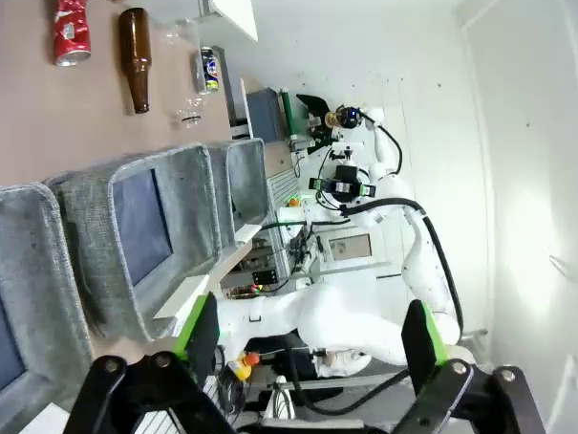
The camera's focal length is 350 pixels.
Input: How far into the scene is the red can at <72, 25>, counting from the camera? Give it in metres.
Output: 0.34
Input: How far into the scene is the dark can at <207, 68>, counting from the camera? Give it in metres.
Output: 0.84
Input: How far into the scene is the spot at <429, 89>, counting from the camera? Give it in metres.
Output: 2.69
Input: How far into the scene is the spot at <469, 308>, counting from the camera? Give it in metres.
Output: 2.91
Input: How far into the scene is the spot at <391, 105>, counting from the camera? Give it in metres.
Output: 2.80
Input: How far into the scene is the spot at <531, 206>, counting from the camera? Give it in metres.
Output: 2.01
